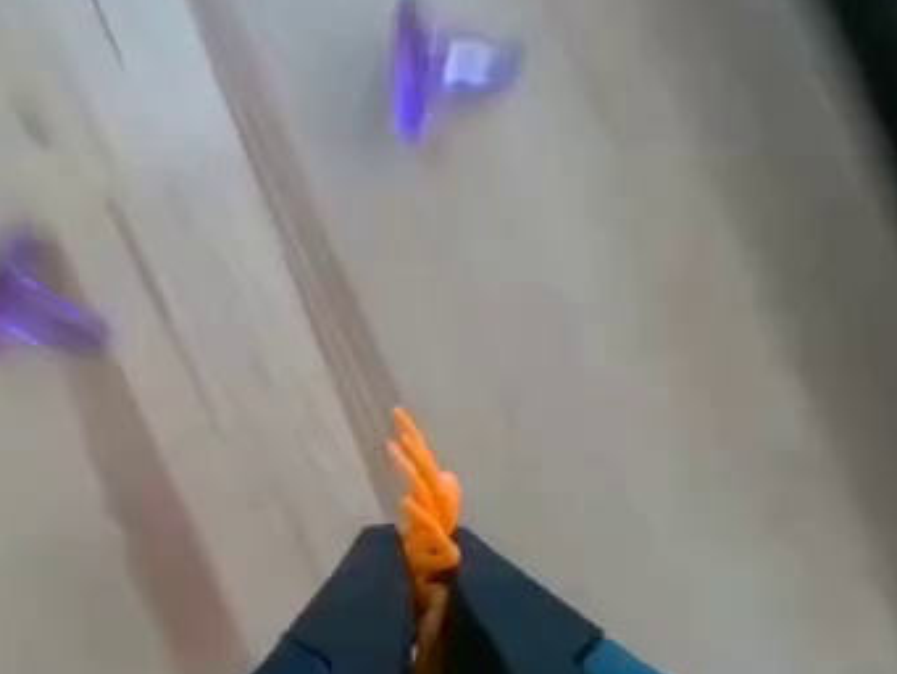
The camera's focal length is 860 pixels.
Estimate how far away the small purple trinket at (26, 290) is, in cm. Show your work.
Actual size ≈ 2.1 cm
Edges: (23, 227), (29, 345)
Size in the image = √((29 - 23)² + (345 - 227)²) = 118 px
Depth = focal length × actual size / size in the image = 860 × 2.1 / 118 = 15.3 cm
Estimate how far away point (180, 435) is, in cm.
14.9
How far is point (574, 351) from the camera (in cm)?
14.2
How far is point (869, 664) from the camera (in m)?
0.137
